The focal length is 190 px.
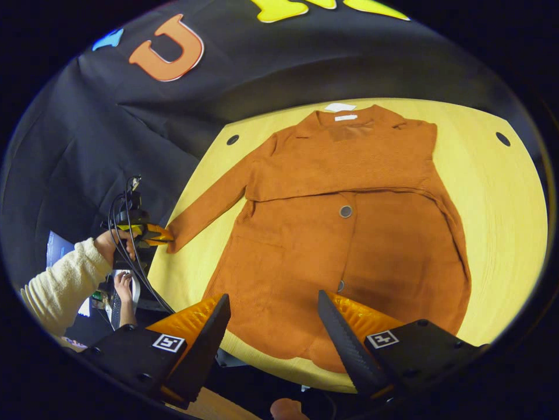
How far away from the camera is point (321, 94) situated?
1.529ft

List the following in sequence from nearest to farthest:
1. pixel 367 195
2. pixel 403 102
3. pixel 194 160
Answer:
1. pixel 367 195
2. pixel 403 102
3. pixel 194 160

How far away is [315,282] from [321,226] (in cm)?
10.4

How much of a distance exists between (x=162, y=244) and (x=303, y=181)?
0.47 metres

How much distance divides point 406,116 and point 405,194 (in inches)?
10.68

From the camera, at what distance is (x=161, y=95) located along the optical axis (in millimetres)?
470

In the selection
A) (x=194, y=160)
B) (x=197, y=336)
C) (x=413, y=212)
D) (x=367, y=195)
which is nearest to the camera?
(x=197, y=336)

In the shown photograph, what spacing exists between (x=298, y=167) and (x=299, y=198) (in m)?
0.09

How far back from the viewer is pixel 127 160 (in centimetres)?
66.2

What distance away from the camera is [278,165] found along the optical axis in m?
0.43

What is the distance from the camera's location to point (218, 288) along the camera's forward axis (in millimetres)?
344

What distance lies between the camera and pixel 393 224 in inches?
9.88

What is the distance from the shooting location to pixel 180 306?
376mm

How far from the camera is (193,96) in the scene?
50.6cm

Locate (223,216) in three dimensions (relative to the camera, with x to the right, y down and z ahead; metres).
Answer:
(-0.142, 0.019, 0.458)

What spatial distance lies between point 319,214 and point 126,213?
1.537 feet

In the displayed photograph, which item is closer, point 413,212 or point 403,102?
point 413,212

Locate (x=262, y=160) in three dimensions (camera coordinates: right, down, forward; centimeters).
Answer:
(-4.2, -14.5, 46.2)

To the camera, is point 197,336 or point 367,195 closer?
point 197,336

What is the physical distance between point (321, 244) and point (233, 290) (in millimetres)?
200

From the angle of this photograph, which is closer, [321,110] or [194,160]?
[321,110]

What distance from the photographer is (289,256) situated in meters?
0.31

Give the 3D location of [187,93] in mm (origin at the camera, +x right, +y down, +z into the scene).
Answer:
(-322, -476, 480)
